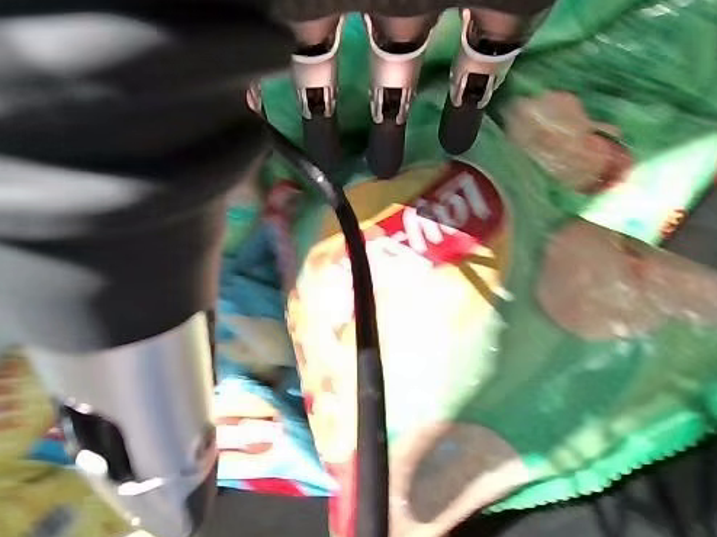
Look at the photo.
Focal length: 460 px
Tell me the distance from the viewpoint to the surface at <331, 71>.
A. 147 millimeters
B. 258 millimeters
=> A.
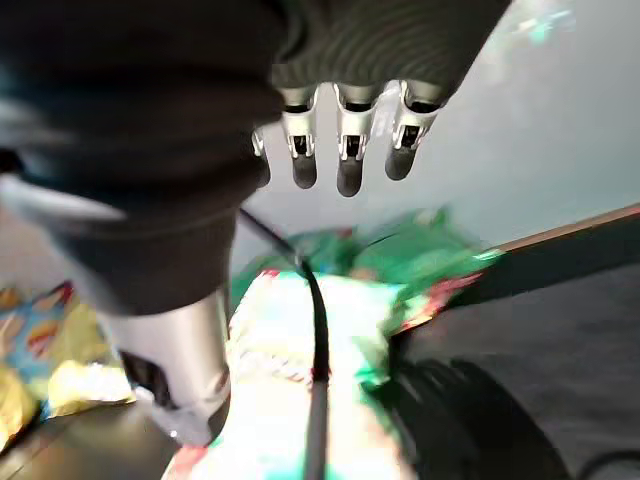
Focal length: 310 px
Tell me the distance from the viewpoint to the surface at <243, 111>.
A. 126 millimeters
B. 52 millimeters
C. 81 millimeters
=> B.
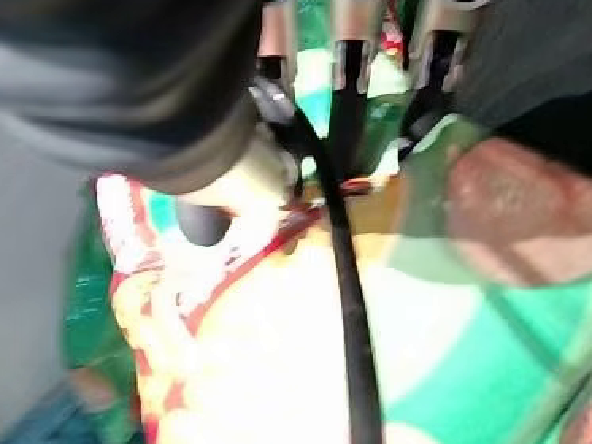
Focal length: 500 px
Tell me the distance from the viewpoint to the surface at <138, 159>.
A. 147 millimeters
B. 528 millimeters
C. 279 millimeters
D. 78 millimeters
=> D.
